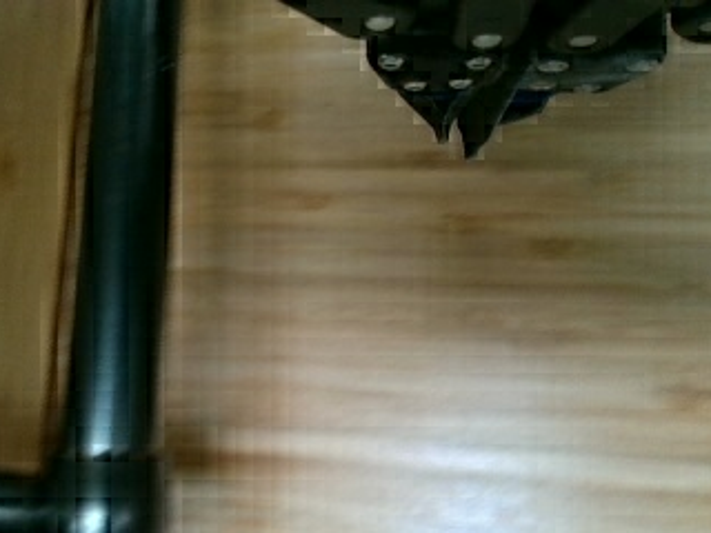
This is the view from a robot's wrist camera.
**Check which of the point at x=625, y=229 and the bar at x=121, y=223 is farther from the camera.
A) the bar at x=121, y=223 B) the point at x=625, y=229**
B)

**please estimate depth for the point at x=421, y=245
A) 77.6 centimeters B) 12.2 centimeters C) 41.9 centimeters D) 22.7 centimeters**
D)

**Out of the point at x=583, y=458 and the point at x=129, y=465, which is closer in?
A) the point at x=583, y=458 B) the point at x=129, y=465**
B)

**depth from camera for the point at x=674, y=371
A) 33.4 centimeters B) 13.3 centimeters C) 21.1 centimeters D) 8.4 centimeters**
C)

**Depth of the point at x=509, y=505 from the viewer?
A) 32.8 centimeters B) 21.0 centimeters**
B)

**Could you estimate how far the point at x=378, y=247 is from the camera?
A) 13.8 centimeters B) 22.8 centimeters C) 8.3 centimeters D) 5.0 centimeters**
B)

